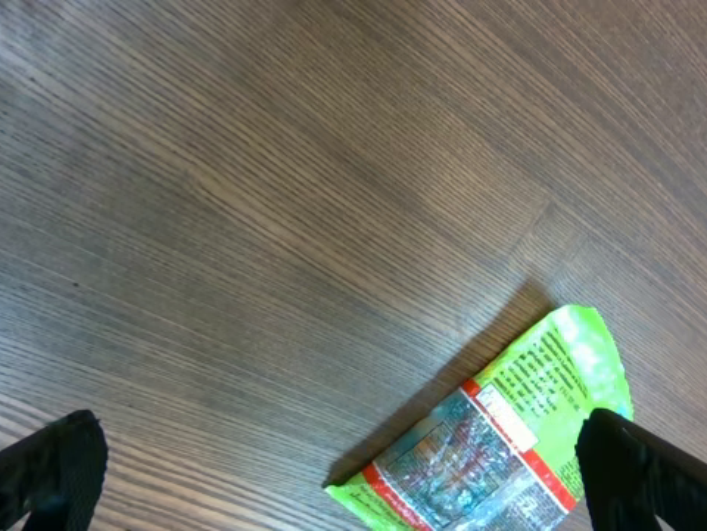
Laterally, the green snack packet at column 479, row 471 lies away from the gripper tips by 7.7 cm right.
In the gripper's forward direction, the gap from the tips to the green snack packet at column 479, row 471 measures 12.3 cm.
